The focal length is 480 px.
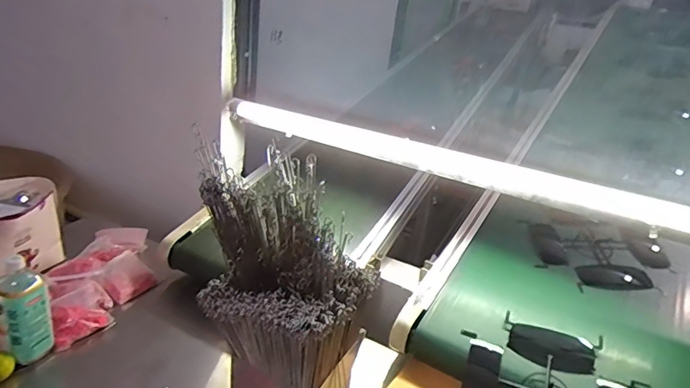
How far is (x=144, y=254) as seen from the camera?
128.0 centimetres

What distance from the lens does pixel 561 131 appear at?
2010 millimetres

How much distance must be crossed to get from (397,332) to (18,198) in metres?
0.95

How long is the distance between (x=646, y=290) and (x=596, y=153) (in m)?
1.05

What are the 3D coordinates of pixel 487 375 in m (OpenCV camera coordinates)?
(0.265, 0.338, 0.909)

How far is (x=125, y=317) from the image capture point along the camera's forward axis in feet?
3.65

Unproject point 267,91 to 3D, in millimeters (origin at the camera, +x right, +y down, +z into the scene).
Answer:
(-242, -316, 1472)

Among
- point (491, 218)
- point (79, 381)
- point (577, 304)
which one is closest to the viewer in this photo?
point (79, 381)

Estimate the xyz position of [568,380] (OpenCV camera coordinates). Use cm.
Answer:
(40.1, 33.6, 88.9)

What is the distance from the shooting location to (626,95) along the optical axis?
1979mm

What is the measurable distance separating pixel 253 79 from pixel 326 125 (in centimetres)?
25.1

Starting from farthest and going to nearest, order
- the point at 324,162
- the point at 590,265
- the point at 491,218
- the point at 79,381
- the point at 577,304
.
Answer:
the point at 324,162 > the point at 491,218 > the point at 590,265 > the point at 577,304 > the point at 79,381

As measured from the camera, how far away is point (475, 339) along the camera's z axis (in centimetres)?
96.8

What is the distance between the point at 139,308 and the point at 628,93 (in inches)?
76.89

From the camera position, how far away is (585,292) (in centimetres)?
107.3

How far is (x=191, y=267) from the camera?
121.3 centimetres

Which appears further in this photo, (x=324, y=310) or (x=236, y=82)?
(x=236, y=82)

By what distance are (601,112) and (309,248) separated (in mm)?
1730

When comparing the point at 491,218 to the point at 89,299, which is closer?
the point at 89,299

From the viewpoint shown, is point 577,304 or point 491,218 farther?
point 491,218

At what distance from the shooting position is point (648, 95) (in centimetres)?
196.6

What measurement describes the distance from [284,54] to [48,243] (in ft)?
2.87

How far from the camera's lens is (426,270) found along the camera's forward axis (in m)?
1.13
